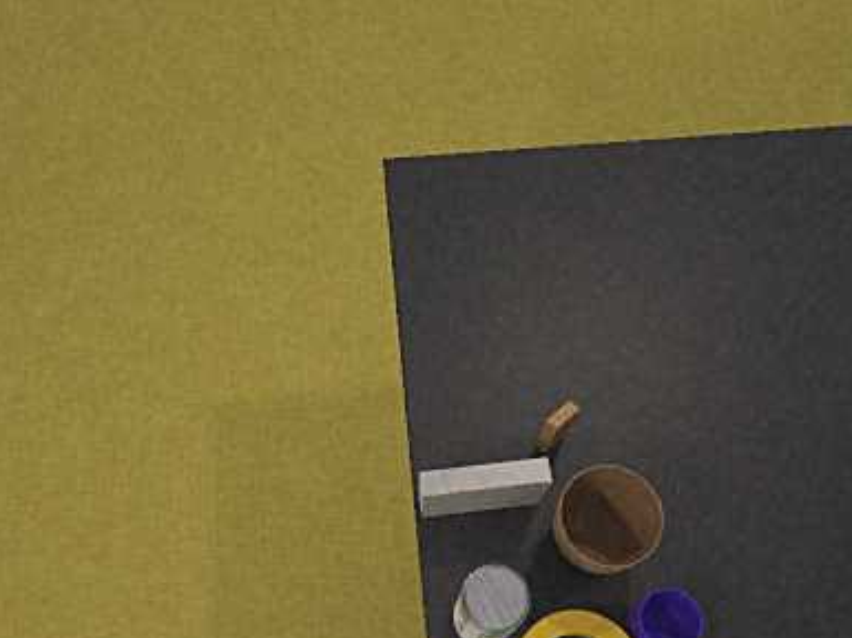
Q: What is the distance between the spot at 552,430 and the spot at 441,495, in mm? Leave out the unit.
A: 121
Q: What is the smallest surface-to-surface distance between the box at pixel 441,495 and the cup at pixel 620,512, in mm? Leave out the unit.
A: 13
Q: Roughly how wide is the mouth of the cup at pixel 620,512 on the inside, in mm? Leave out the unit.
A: 85
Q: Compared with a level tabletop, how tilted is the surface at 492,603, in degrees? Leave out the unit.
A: 0
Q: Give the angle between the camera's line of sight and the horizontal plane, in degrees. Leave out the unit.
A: 64
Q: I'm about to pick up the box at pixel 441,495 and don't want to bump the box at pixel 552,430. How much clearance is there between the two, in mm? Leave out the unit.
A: 30
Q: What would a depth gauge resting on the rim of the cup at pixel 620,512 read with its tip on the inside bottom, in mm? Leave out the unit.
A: 85
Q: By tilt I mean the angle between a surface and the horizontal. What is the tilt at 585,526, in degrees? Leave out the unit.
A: 0
